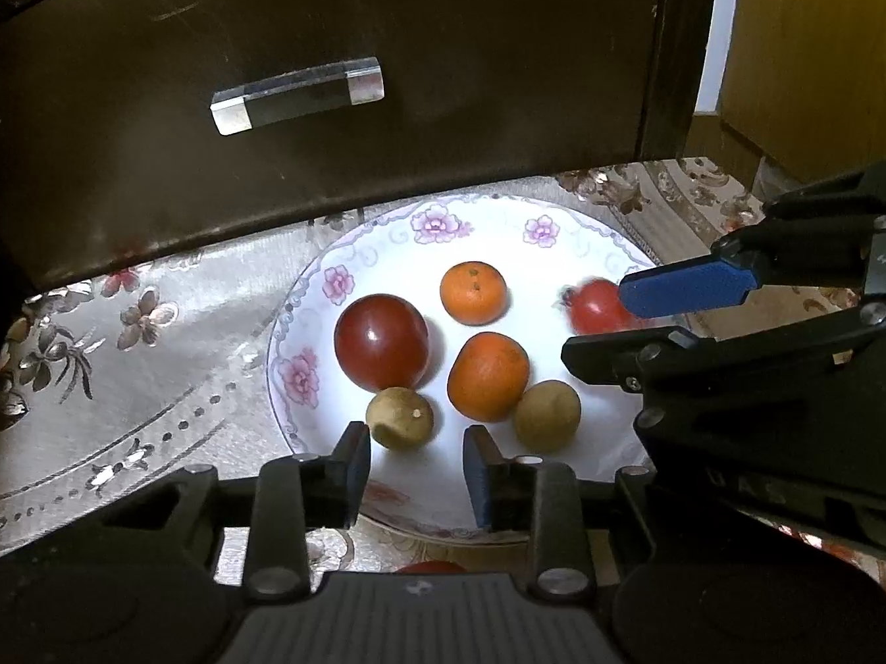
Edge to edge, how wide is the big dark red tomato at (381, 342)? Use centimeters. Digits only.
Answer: 3.9
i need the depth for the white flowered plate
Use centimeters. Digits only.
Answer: 22.2
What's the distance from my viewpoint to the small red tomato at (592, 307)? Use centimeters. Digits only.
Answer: 19.2
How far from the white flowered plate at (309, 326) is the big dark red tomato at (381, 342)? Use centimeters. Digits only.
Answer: 4.6
